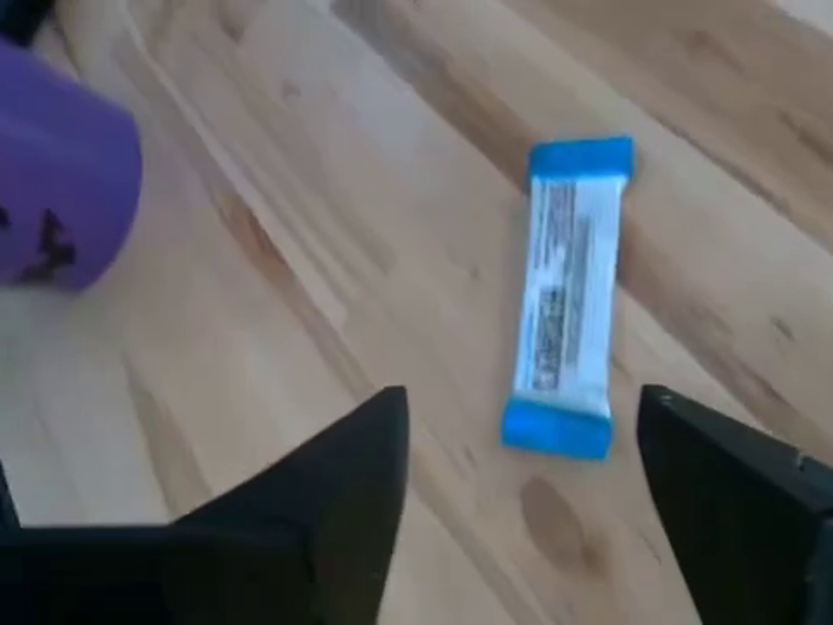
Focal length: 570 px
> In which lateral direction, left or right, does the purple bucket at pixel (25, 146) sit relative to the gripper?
Left.
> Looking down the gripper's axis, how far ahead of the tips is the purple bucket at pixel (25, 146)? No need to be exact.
16 cm.
